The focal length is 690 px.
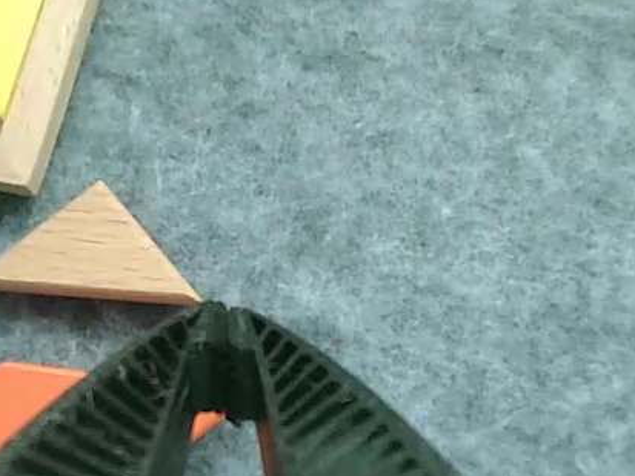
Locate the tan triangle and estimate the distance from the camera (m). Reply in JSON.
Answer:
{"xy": [89, 252], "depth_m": 0.139}

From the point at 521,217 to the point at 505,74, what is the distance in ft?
0.118

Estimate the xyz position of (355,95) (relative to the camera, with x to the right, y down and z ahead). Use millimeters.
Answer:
(9, -34, 163)

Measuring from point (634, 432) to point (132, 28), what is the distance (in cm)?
14.2

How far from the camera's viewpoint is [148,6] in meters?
0.163

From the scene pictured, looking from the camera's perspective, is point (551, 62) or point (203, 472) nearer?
point (203, 472)

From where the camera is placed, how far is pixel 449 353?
0.151m

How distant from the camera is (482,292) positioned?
155 millimetres

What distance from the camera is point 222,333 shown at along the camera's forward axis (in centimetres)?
11.8

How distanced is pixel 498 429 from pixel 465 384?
0.011m

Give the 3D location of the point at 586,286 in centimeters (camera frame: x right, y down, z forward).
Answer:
(5.9, 1.0, 15.8)

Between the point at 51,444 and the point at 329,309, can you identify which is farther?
the point at 329,309

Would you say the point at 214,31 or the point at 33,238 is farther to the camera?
the point at 214,31

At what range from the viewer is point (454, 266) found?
0.156 meters

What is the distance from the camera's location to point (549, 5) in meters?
0.175

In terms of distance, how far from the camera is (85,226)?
0.460 ft

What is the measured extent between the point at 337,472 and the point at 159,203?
0.272ft

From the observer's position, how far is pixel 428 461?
9.0cm
